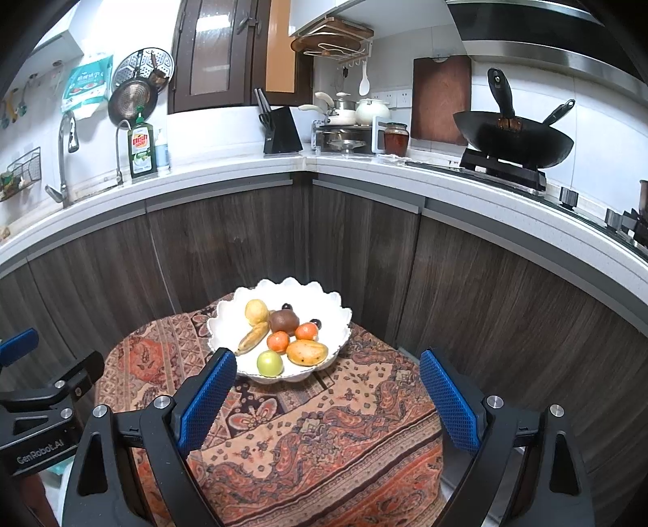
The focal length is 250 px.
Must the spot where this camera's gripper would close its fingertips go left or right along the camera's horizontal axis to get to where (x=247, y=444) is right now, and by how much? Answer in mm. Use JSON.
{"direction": "left", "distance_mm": 123}

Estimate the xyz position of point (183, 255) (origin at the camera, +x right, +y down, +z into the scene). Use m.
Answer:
(-0.369, -0.061, 0.562)

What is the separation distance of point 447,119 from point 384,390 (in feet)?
3.086

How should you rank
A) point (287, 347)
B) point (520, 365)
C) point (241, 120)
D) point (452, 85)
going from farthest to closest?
point (241, 120)
point (452, 85)
point (287, 347)
point (520, 365)

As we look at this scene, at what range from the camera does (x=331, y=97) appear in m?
1.075

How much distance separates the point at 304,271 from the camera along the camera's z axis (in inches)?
32.67

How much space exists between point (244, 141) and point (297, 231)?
629 millimetres

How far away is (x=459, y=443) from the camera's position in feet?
0.209

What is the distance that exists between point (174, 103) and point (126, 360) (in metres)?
1.042

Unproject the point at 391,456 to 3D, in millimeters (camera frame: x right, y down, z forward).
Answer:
(93, 261, 293)

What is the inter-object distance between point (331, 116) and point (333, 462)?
1.267 meters

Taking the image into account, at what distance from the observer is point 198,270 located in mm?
605

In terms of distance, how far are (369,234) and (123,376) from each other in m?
0.622

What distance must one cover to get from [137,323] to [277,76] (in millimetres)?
1290

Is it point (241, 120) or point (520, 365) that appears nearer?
point (520, 365)

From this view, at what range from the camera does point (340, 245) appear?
629mm

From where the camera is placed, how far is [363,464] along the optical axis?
28.4cm

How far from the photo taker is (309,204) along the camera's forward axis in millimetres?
713

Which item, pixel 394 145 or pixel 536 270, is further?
pixel 394 145

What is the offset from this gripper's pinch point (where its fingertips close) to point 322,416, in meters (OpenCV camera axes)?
(-0.010, 0.186, 0.231)

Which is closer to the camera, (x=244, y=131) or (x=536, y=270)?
(x=536, y=270)

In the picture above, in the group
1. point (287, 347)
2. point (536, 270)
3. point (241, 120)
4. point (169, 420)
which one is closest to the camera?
point (169, 420)

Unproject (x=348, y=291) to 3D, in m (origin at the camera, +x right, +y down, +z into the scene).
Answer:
(0.055, 0.033, 0.660)

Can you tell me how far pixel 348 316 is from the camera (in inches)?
19.13

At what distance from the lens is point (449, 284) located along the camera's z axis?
403mm

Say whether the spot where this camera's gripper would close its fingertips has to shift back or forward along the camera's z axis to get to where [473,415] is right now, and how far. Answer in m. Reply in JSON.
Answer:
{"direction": "back", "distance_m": 0.067}

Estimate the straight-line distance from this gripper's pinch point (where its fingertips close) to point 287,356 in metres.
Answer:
0.349
